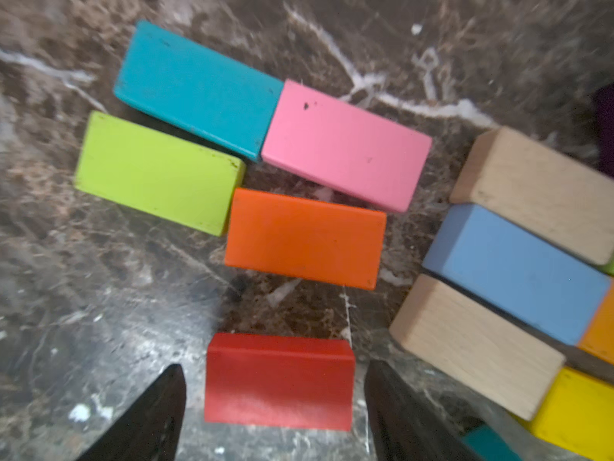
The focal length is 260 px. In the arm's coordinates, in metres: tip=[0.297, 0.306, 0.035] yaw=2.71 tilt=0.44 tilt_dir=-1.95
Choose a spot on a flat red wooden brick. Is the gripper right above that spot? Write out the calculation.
Flat red wooden brick: pixel (279, 383)
Spot straight below the gripper: (279, 365)
Error right in the picture ≈ 0.000 m
Error up in the picture ≈ -0.007 m
Picture right, in the arm's axes = (cos(yaw), sin(yaw)) = (cos(2.71), sin(2.71)) = (-0.908, 0.418)
Picture up, in the arm's axes = (-sin(yaw), cos(yaw)) = (-0.418, -0.908)
Move = error right × picture right + error up × picture up = 0.000 × (-0.908, 0.418) + (-0.007) × (-0.418, -0.908) = (0.003, 0.006) m
Goal = tip + move = (0.297, 0.306) + (0.003, 0.006) = (0.300, 0.312) m
Length of the move = √(0.003² + 0.006²) = 0.007 m
Lined up (within 0.02 m)? 0.007 < 0.02, so yes
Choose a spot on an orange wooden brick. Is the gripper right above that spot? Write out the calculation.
Orange wooden brick: pixel (304, 240)
Spot straight below the gripper: (279, 365)
Error right in the picture ≈ 0.010 m
Error up in the picture ≈ 0.046 m
Picture right, in the arm's axes = (cos(yaw), sin(yaw)) = (cos(2.71), sin(2.71)) = (-0.908, 0.418)
Picture up, in the arm's axes = (-sin(yaw), cos(yaw)) = (-0.418, -0.908)
Move = error right × picture right + error up × picture up = 0.010 × (-0.908, 0.418) + 0.046 × (-0.418, -0.908) = (-0.028, -0.038) m
Goal = tip + move = (0.297, 0.306) + (-0.028, -0.038) = (0.269, 0.268) m
Length of the move = √((-0.028)² + (-0.038)²) = 0.047 m
Lined up (within 0.02 m)? 0.047 ≥ 0.02, so no
